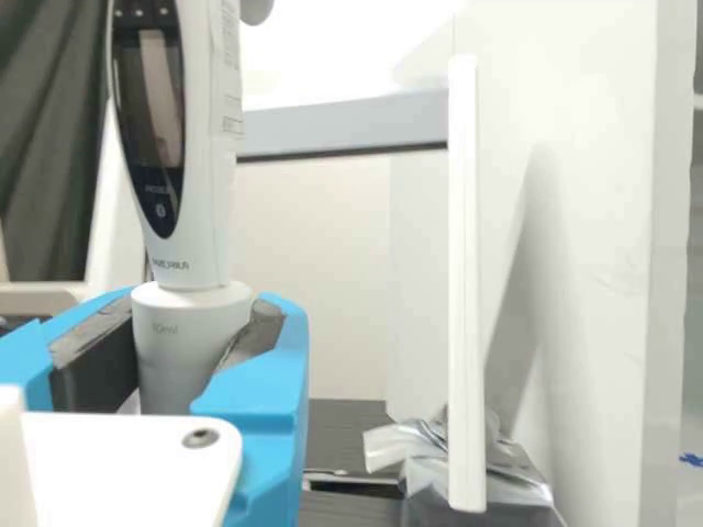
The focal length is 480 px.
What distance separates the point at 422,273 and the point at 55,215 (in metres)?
0.862

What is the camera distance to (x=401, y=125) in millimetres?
336

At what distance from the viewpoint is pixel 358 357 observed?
1.159 meters

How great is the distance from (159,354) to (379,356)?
1062 millimetres

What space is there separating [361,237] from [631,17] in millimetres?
878

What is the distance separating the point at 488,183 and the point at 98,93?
40.31 inches

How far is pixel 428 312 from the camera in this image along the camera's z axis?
49.6 cm

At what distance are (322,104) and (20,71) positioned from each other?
3.016 feet

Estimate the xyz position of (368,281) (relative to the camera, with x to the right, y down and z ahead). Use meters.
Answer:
(0.030, 0.045, 1.147)

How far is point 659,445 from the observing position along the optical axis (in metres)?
0.285

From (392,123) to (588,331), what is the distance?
192 mm

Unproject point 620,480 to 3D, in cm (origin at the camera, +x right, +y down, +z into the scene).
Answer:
(16.0, 13.2, 29.4)

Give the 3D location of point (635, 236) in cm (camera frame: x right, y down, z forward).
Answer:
(16.3, -1.5, 28.3)

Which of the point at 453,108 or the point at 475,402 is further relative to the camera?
the point at 453,108

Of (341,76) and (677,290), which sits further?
(341,76)

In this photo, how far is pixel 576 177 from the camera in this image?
32.4 centimetres

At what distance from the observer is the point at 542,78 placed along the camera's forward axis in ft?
1.153

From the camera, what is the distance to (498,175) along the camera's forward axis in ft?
1.311

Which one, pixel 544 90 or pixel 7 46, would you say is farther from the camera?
pixel 7 46

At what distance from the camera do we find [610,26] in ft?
0.974

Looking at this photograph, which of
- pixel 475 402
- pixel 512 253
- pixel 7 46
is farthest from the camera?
pixel 7 46

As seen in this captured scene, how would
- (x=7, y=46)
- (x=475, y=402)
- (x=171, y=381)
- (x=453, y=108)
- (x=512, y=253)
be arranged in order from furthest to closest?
(x=7, y=46)
(x=512, y=253)
(x=453, y=108)
(x=475, y=402)
(x=171, y=381)

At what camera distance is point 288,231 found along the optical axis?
118.9 cm
